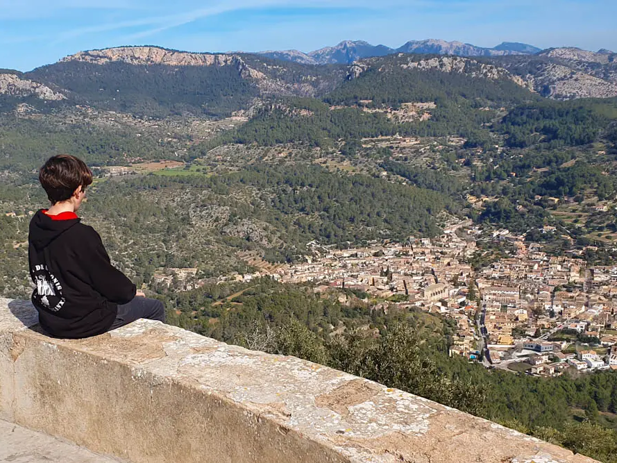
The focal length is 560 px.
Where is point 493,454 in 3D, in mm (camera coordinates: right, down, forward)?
(777, 934, 2368)

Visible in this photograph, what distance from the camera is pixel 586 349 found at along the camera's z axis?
94.2 feet

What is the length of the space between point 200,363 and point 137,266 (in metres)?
42.6

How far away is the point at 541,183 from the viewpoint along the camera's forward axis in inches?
3013

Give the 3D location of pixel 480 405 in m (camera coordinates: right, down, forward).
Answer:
(3.20, 3.23, 10.50)

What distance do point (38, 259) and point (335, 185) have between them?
74.2 m

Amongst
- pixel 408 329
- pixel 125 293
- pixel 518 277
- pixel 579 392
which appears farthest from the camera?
pixel 518 277

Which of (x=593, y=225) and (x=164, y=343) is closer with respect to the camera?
(x=164, y=343)

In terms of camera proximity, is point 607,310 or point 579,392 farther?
point 607,310

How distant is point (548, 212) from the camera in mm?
65589

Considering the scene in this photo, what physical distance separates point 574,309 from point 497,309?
4.64 metres

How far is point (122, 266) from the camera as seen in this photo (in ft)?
139

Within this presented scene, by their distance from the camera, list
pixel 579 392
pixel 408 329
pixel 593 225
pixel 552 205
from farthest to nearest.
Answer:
1. pixel 552 205
2. pixel 593 225
3. pixel 579 392
4. pixel 408 329

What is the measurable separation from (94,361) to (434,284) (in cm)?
3950

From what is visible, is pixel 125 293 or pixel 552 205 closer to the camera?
pixel 125 293

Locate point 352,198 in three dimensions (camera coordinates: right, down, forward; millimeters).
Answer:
(5691, -4251, 73518)

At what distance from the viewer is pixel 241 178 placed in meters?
78.3

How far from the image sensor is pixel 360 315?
28.2m

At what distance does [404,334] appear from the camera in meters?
9.81

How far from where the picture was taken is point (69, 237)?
2982 millimetres

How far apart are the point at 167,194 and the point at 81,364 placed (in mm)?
66737

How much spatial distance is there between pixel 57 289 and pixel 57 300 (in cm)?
7

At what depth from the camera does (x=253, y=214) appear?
209 feet
